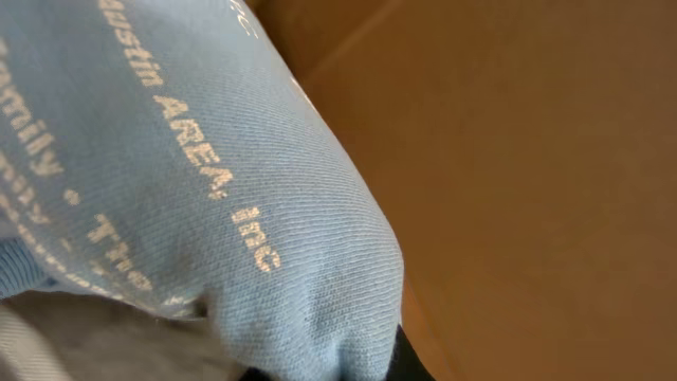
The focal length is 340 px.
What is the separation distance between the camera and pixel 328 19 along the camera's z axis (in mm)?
360

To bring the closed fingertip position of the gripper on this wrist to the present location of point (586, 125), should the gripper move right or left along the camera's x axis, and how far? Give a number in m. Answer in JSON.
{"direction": "right", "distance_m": 0.187}

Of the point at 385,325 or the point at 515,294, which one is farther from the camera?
the point at 515,294

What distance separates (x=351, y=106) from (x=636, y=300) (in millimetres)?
329

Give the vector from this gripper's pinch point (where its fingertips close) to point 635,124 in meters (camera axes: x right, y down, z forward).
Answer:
(0.207, -0.081, 0.142)

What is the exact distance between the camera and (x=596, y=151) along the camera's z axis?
10.31 inches

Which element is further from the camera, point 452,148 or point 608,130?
point 452,148

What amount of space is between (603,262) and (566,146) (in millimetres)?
115

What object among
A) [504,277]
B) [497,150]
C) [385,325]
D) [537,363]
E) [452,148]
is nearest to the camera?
[385,325]

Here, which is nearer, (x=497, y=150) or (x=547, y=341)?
(x=497, y=150)

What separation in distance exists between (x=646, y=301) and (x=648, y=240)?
0.211 ft

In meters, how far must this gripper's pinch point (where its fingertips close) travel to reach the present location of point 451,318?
0.435

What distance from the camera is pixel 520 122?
0.939 ft

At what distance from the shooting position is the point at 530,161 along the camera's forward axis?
11.71 inches

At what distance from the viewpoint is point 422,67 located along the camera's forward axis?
0.318 metres

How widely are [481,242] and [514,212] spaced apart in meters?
0.060

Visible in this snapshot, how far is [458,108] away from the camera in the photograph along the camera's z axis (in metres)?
0.316

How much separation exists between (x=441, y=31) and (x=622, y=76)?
134 millimetres

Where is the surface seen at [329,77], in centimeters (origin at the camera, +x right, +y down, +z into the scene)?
(-1.2, -13.2, 39.8)

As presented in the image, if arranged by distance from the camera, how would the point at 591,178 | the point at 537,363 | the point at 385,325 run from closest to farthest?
the point at 385,325
the point at 591,178
the point at 537,363

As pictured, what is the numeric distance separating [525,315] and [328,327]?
0.403m

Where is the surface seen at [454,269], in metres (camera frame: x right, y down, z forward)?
(0.141, 0.096, 0.424)

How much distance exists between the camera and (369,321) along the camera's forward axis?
68 mm

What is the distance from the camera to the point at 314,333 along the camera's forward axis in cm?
6.9

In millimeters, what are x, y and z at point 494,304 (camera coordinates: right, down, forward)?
(186, 136, 411)

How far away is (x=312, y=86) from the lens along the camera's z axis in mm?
422

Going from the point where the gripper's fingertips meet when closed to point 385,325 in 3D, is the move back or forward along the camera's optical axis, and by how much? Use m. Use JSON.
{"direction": "back", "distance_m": 0.026}
